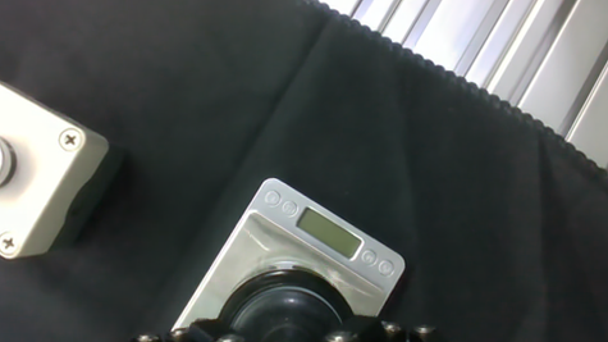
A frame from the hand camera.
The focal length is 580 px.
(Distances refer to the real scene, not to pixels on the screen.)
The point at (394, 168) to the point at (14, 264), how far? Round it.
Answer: About 25 cm
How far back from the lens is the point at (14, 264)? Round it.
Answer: About 37 cm
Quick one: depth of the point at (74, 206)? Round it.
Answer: About 33 cm
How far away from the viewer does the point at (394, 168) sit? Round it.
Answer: About 38 cm
